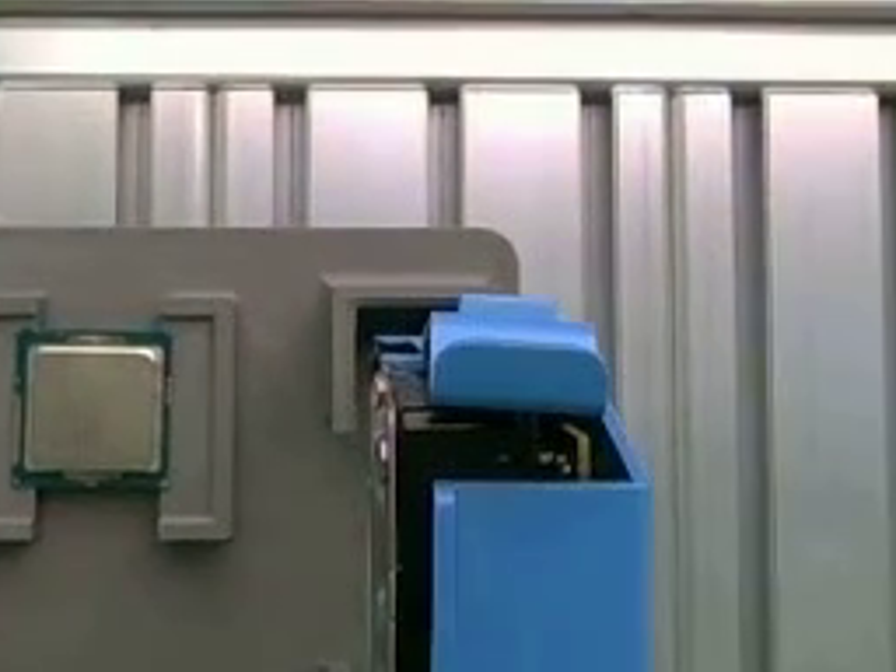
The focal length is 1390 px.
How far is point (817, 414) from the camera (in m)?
0.359
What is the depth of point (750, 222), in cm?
36.4
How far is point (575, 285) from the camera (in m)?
0.357
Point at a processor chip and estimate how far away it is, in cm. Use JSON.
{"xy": [89, 390], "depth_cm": 32.9}
